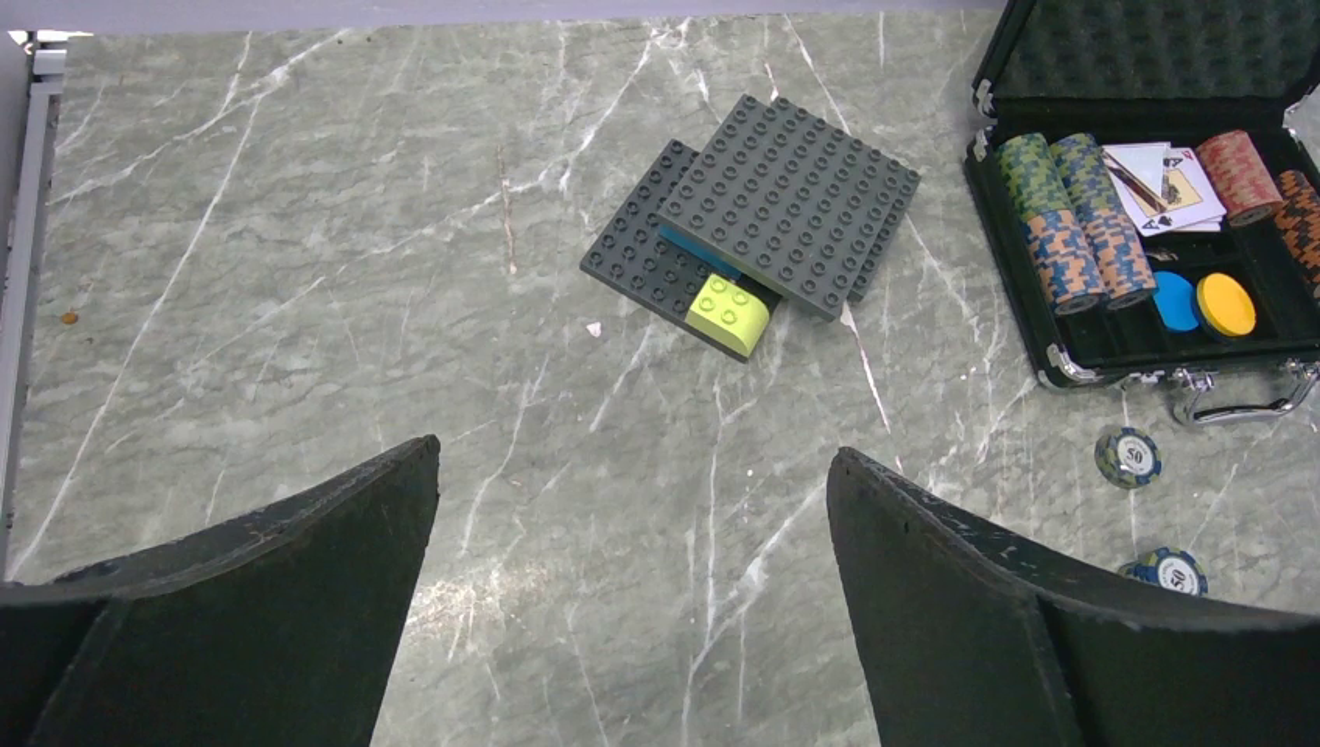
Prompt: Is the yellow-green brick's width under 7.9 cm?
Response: yes

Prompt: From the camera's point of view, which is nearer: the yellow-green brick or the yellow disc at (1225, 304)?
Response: the yellow-green brick

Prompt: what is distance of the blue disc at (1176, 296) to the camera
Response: 50.3 cm

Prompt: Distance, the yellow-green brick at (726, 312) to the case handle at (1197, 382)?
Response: 34.1 cm

